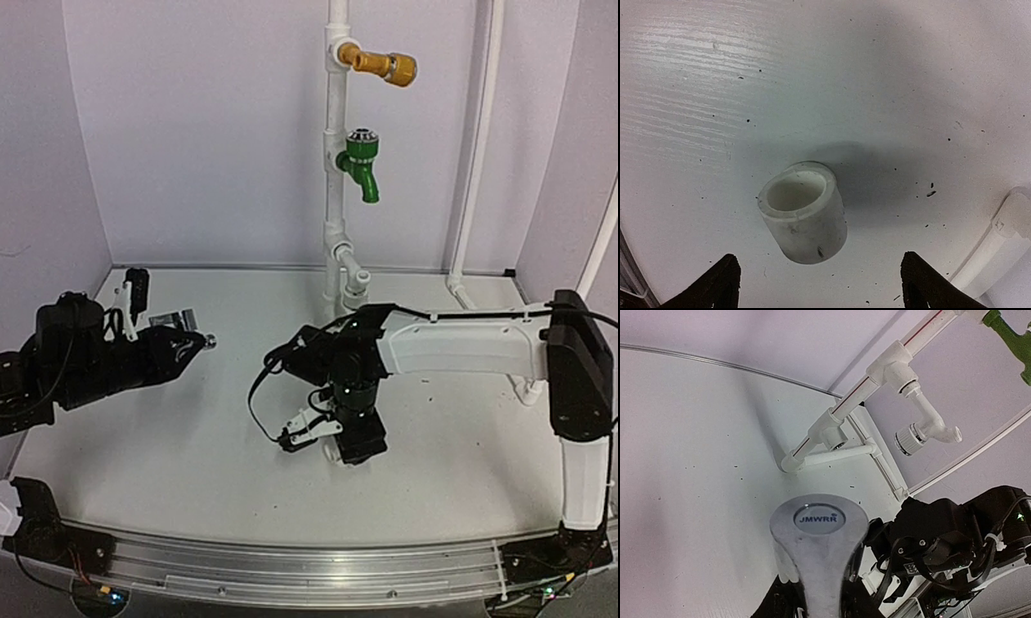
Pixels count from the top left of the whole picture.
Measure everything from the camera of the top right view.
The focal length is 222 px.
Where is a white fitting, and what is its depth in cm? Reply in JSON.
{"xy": [805, 214], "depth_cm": 7.6}
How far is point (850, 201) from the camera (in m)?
0.148
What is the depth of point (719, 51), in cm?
9.3
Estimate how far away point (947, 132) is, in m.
0.132
